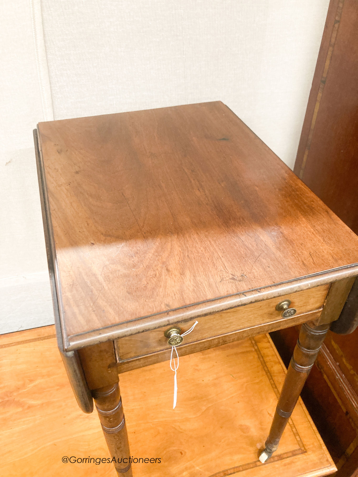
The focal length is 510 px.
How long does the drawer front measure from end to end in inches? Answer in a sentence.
The overall length of the drawer front works out to 13.9 inches.

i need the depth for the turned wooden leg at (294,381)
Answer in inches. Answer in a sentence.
The range from the camera to the turned wooden leg at (294,381) is 40.6 inches.

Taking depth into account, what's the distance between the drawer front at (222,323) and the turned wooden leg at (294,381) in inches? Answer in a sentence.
In the real scene, the drawer front at (222,323) and the turned wooden leg at (294,381) are separated by 12.0 inches, point to point.

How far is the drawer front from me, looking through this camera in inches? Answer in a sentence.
The depth of the drawer front is 32.4 inches.

